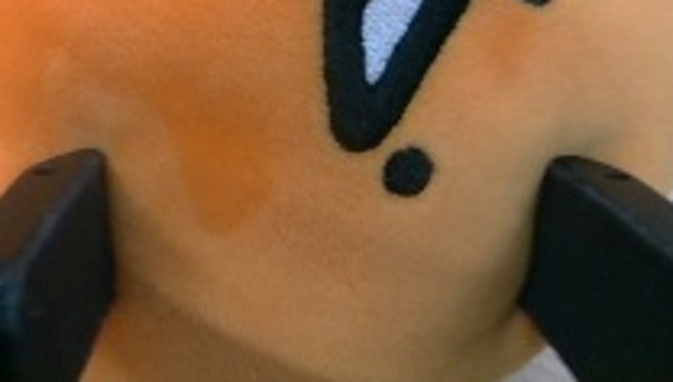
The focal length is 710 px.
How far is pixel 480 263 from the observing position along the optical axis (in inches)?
3.78

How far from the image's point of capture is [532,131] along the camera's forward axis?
93mm

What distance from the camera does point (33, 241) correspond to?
0.218 feet

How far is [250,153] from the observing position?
8.7 centimetres

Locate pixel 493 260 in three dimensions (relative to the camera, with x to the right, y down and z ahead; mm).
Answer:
(20, 9, 97)

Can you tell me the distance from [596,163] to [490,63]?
0.067 ft

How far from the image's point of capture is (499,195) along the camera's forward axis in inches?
3.69

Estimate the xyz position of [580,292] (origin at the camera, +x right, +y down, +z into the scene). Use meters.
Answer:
(0.029, 0.012, 0.089)

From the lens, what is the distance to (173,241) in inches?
3.56

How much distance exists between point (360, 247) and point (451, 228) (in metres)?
0.012

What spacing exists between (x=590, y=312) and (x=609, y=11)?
0.037m

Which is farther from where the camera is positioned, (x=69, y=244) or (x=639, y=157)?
(x=639, y=157)

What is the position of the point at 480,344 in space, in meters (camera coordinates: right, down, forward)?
(0.020, 0.021, 0.103)

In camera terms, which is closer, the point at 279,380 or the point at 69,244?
the point at 69,244

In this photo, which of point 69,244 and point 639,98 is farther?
point 639,98

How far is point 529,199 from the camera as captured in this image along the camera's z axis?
96 mm

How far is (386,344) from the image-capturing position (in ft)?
0.317

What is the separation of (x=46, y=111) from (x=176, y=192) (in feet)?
0.064

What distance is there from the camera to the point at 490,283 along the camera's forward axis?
0.321 feet

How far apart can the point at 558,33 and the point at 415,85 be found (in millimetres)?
19
